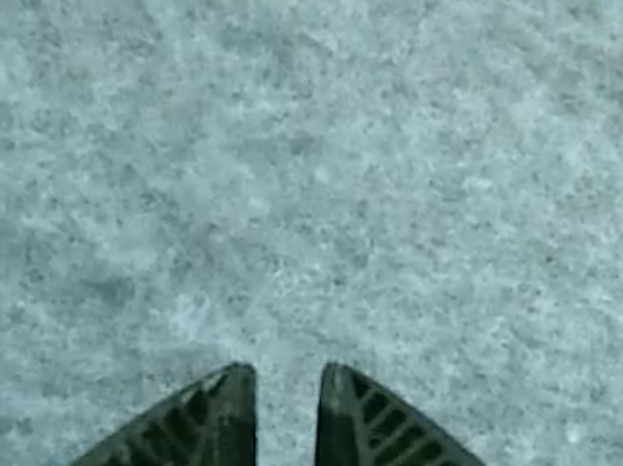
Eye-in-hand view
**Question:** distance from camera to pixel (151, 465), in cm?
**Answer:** 10.1 centimetres

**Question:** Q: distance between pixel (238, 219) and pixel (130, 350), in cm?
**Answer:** 3.0 centimetres

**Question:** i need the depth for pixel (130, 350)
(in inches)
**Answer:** 5.8 inches

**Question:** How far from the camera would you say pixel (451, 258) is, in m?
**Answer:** 0.166 metres

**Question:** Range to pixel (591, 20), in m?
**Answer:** 0.189 metres

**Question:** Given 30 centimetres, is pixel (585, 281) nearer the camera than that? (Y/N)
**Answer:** Y

